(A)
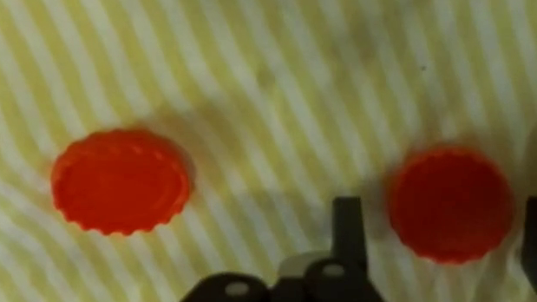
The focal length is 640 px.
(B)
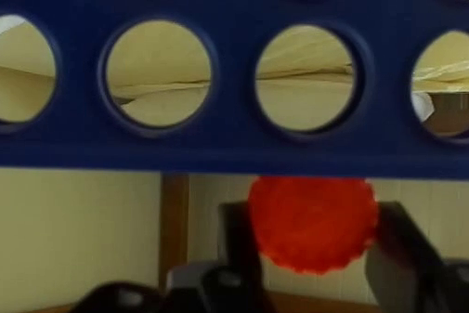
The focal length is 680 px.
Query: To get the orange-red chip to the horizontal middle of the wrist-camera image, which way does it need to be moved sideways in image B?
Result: left
